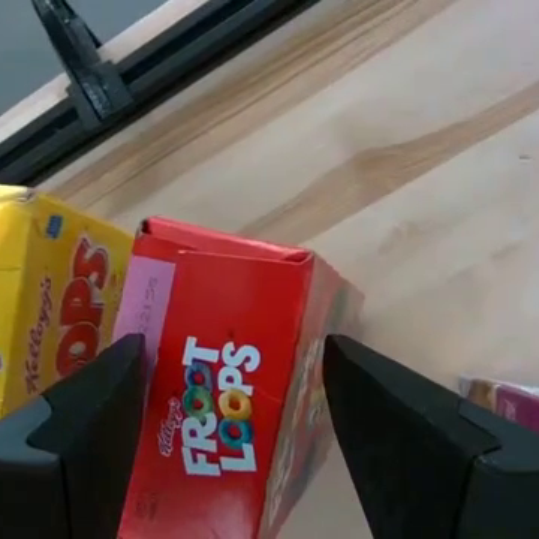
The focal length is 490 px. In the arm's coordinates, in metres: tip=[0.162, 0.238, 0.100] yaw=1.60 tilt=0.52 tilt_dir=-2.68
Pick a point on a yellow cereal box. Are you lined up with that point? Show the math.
Yellow cereal box: at (3, 267)
Spot straight below the gripper: (242, 357)
Offset right in the picture ≈ -0.056 m
Offset up in the picture ≈ 0.022 m
Picture right, in the arm's axes = (cos(yaw), sin(yaw)) = (cos(1.60), sin(1.60)) = (-0.029, 1.000)
Picture up, in the arm's axes = (-sin(yaw), cos(yaw)) = (-1.000, -0.029)
Move = offset right * picture right + offset up * picture up = -0.056 * (-0.029, 1.000) + 0.022 * (-1.000, -0.029) = (-0.020, -0.057) m
New position = tip + move = (0.162, 0.238) + (-0.020, -0.057) = (0.142, 0.181) m
Distance to move = sqrt((-0.020)^2 + (-0.057)^2) = 0.060 m
Lined up (within 0.02 m)? 0.060 >= 0.02, so no
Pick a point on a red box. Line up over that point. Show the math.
Red box: at (235, 301)
Spot straight below the gripper: (242, 357)
Offset right in the picture ≈ 0.000 m
Offset up in the picture ≈ 0.012 m
Picture right, in the arm's axes = (cos(yaw), sin(yaw)) = (cos(1.60), sin(1.60)) = (-0.029, 1.000)
Picture up, in the arm's axes = (-sin(yaw), cos(yaw)) = (-1.000, -0.029)
Move = offset right * picture right + offset up * picture up = 0.000 * (-0.029, 1.000) + 0.012 * (-1.000, -0.029) = (-0.012, 0.000) m
New position = tip + move = (0.162, 0.238) + (-0.012, 0.000) = (0.150, 0.238) m
Distance to move = sqrt((-0.012)^2 + 0.000^2) = 0.012 m
Lined up already (within 0.02 m)? 0.012 < 0.02, so yes
